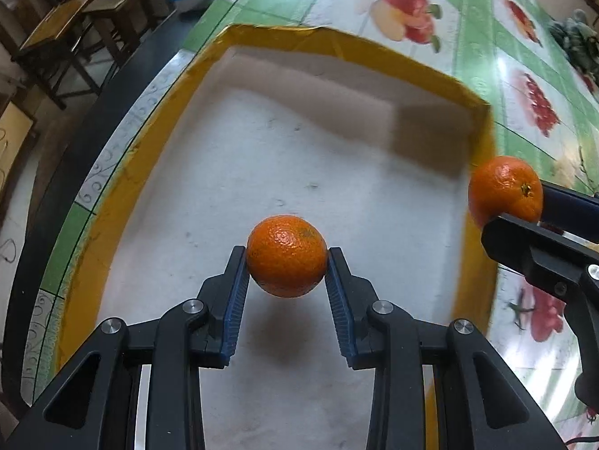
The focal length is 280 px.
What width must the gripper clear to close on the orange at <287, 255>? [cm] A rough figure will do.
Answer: 3 centimetres or so.
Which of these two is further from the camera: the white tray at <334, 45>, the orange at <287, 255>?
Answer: The white tray is the farther one.
